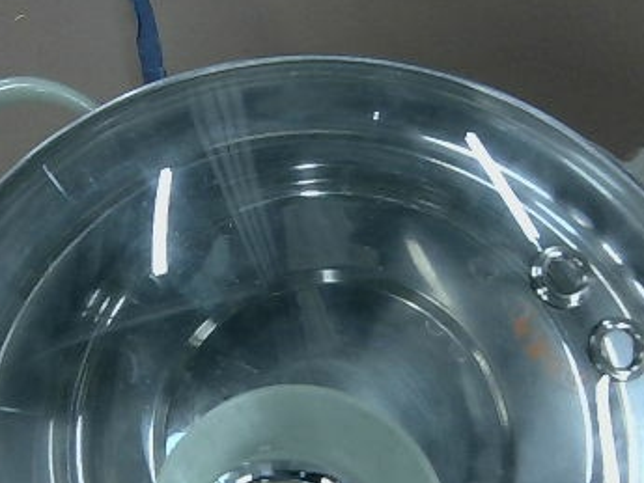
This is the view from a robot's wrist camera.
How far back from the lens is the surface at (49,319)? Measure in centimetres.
about 26.0 centimetres
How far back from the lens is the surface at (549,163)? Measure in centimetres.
about 23.3 centimetres
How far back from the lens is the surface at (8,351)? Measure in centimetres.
about 25.3 centimetres
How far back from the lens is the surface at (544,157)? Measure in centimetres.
about 23.3 centimetres
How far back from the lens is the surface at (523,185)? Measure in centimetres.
about 23.9 centimetres
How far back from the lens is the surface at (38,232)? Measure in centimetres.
about 24.6 centimetres
